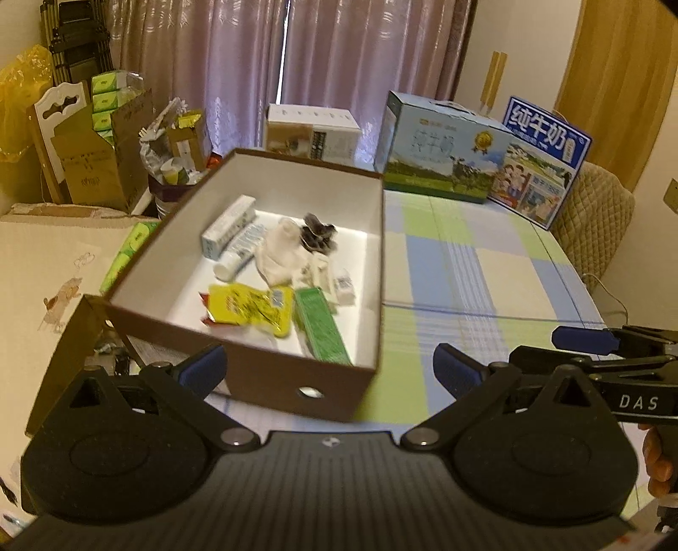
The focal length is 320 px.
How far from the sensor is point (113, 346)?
0.52 metres

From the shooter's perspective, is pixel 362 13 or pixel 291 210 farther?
pixel 362 13

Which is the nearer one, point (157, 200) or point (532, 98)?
point (532, 98)

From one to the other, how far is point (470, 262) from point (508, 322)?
0.445ft

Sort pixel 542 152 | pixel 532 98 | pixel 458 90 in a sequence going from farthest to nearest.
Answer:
pixel 458 90 → pixel 532 98 → pixel 542 152

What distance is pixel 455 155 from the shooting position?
59.7cm

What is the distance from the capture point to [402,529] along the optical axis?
0.04 m

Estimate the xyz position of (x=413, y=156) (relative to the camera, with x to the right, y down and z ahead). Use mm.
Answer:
(166, -227, 599)

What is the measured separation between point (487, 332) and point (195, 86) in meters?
1.62

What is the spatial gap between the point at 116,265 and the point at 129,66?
1331 millimetres

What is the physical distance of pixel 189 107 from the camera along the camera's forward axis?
1370 mm

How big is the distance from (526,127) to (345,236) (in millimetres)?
505

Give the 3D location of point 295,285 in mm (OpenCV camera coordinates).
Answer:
(-46, 22, 401)

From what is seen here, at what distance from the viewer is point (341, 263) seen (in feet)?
1.53

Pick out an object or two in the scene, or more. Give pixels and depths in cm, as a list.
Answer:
- yellow packet (246, 307): 36.0 cm
- brown box (296, 382): 23.8 cm

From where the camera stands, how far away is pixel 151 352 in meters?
0.25

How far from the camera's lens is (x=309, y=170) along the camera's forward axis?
466 mm

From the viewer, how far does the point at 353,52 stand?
121.2 centimetres
